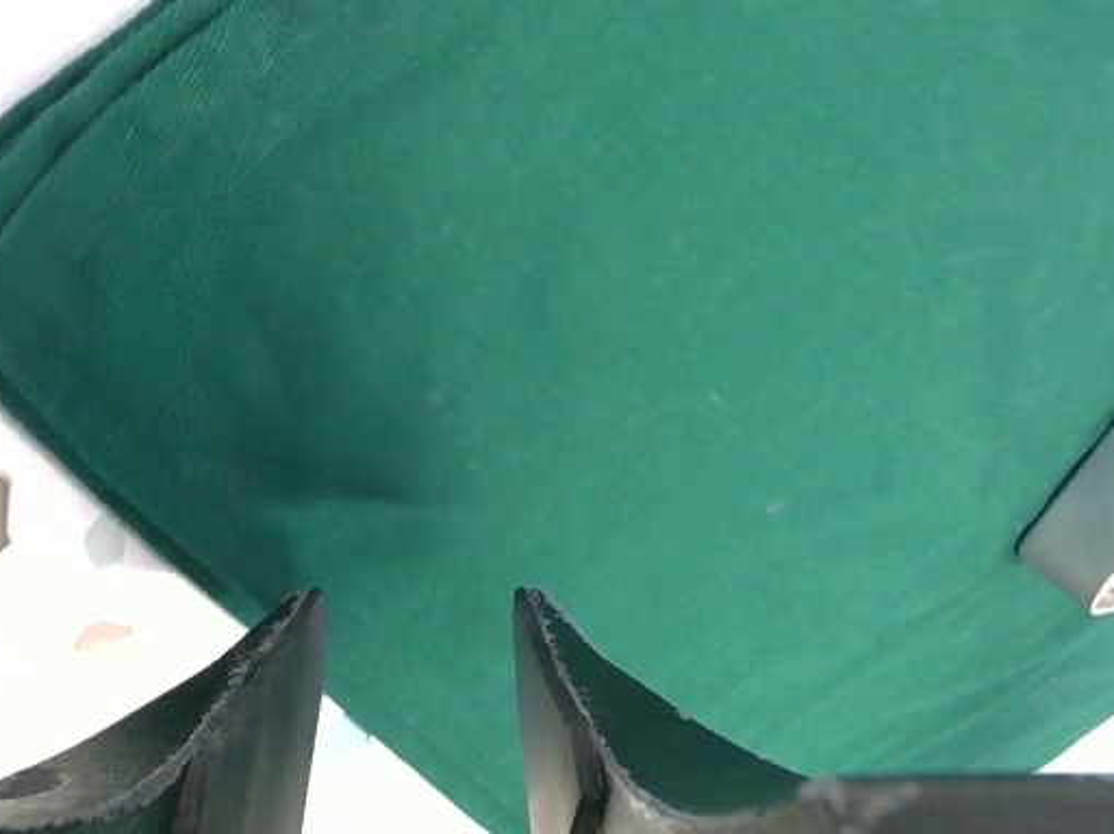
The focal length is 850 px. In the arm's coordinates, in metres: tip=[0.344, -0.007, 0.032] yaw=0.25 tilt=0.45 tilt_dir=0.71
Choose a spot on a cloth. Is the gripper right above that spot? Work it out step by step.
Cloth: pixel (667, 279)
Where the gripper would land: (383, 528)
Gap right in the picture ≈ 0.056 m
Gap up in the picture ≈ 0.042 m
Picture right, in the arm's axes = (cos(yaw), sin(yaw)) = (cos(0.25), sin(0.25)) = (0.969, 0.247)
Picture up, in the arm's axes = (-sin(yaw), cos(yaw)) = (-0.247, 0.969)
Move = gap right · picture right + gap up · picture up = 0.056 · (0.969, 0.247) + 0.042 · (-0.247, 0.969) = (0.044, 0.055) m
New position = tip + move = (0.344, -0.007) + (0.044, 0.055) = (0.388, 0.048) m
Distance to move = √(0.044² + 0.055²) = 0.070 m
Lined up (within 0.02 m)? 0.070 ≥ 0.02, so no
